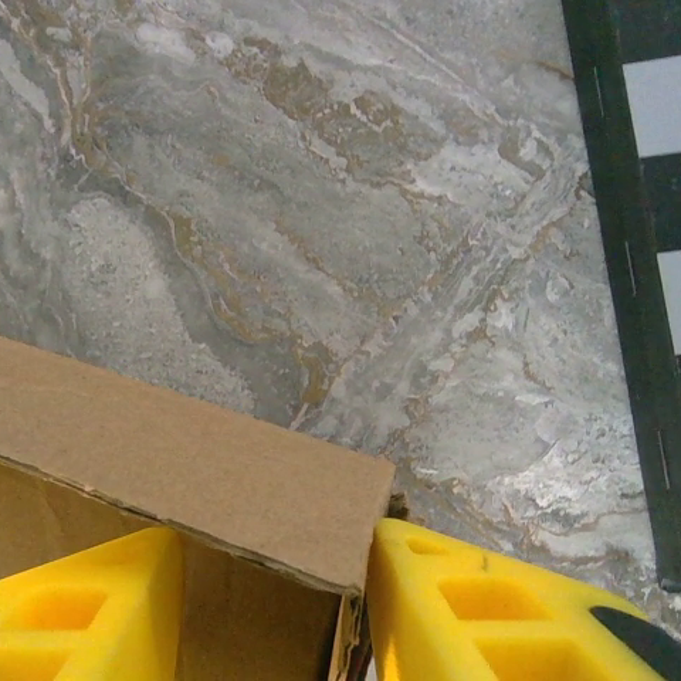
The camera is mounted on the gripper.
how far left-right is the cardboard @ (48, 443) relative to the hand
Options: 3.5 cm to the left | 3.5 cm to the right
3.5 cm to the left
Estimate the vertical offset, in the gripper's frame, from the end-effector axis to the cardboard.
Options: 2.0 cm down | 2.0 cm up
2.0 cm up
